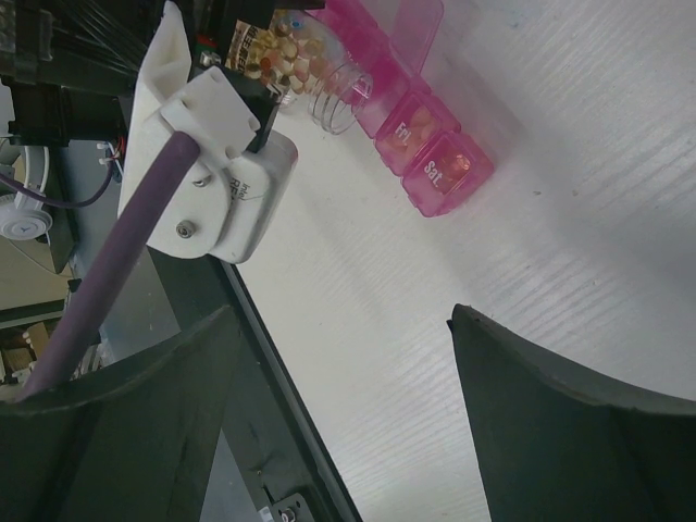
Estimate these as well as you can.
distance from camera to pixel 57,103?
46.9 cm.

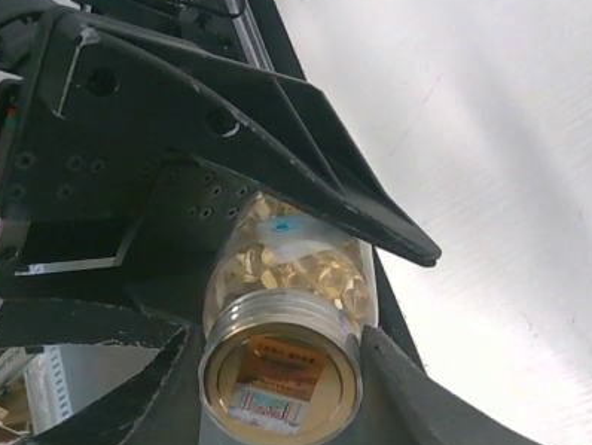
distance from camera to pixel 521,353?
34.7 cm.

